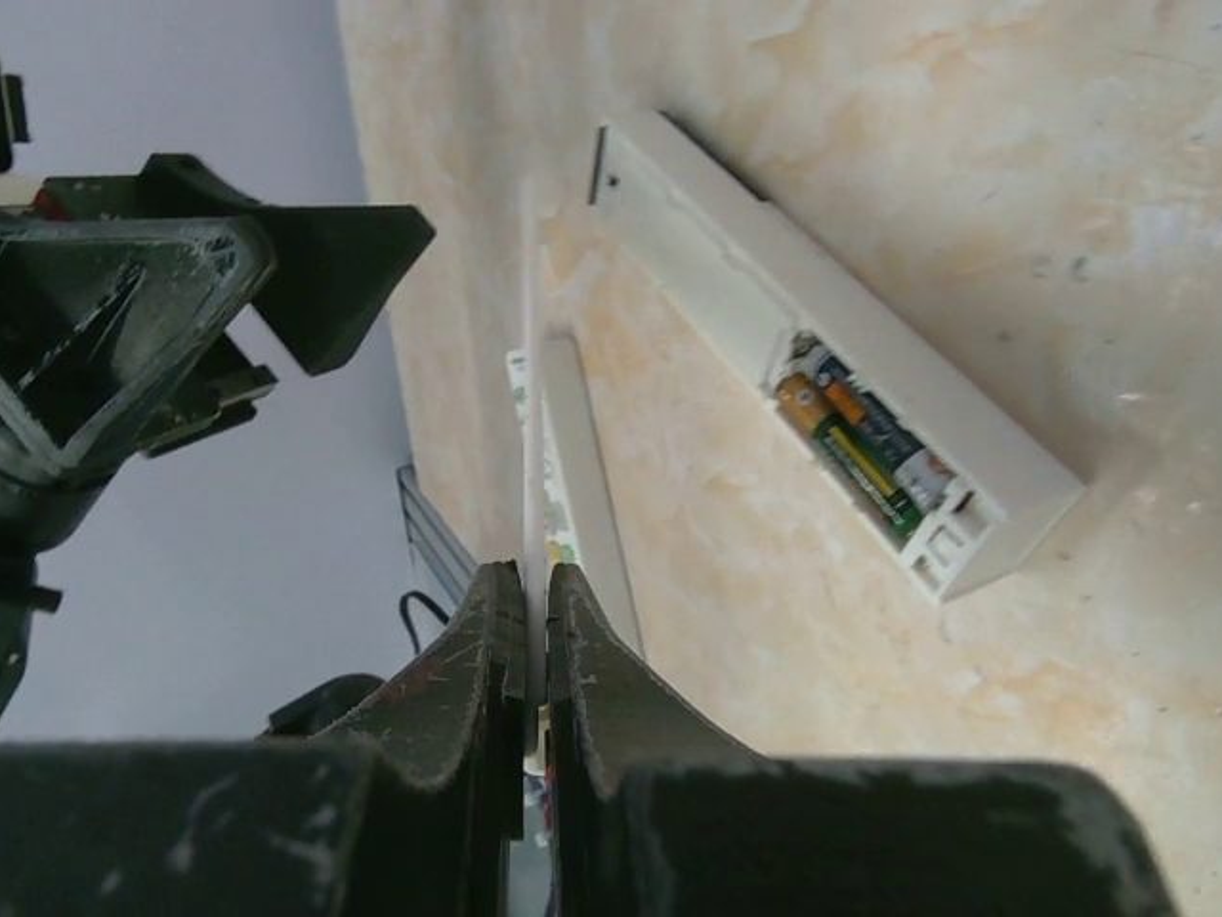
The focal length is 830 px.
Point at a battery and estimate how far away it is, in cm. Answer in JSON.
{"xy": [820, 425], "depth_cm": 17.9}
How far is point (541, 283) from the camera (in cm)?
35.2
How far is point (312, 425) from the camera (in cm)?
70.1
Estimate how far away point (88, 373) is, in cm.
21.9
